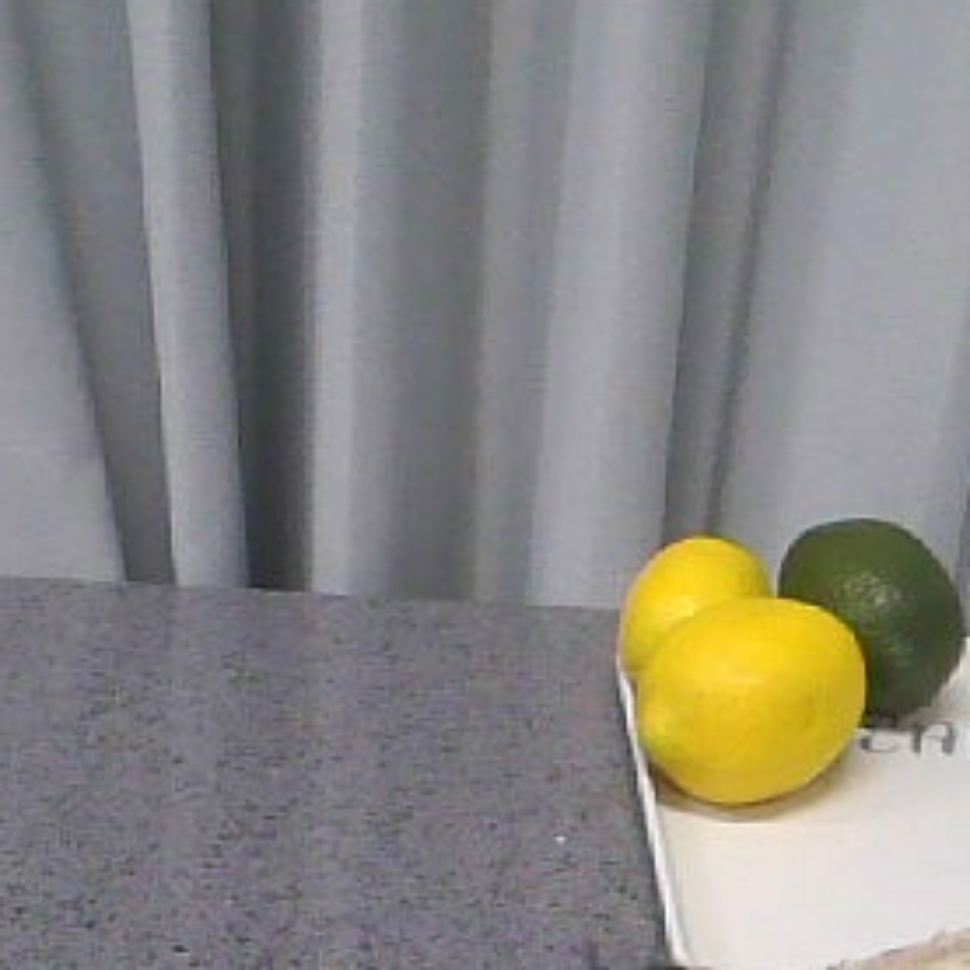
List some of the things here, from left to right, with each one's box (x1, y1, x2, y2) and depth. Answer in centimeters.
yellow lemon: [620, 536, 770, 676], 60.1 cm
yellow lemon: [634, 595, 865, 805], 52.5 cm

